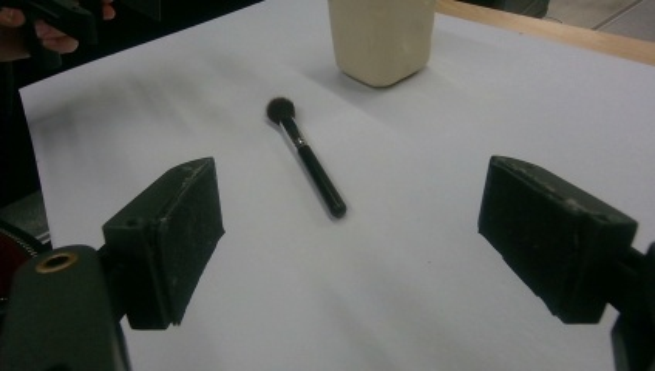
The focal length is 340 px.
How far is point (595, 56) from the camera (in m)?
0.329
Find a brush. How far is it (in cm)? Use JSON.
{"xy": [306, 158], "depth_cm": 26.5}
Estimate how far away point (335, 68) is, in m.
0.384
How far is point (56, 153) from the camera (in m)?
0.337
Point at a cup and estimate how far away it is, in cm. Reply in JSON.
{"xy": [379, 39], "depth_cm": 29.8}
